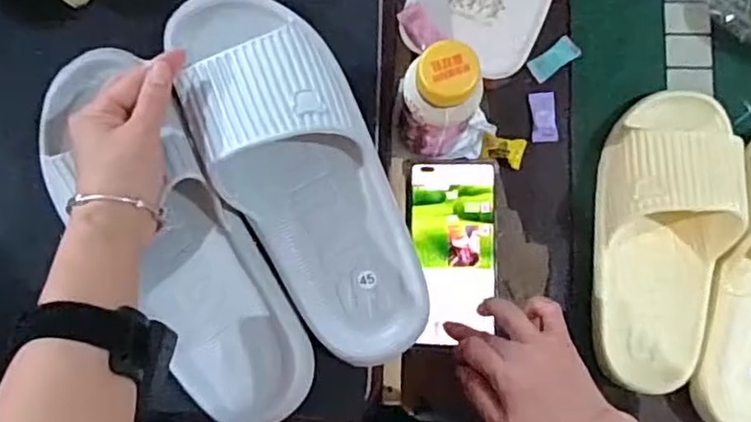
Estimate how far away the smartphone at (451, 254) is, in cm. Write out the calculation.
Opposite edges: (450, 162), (450, 345)
Actual span parallel to the image plane ≈ 16.0 cm
Span in pixels = 345 − 162 = 183 px
Focal length ≈ 640 px
Depth = focal length × actual span ÷ span in pixels = 640 × 16.0 ÷ 183 = 56.0 cm
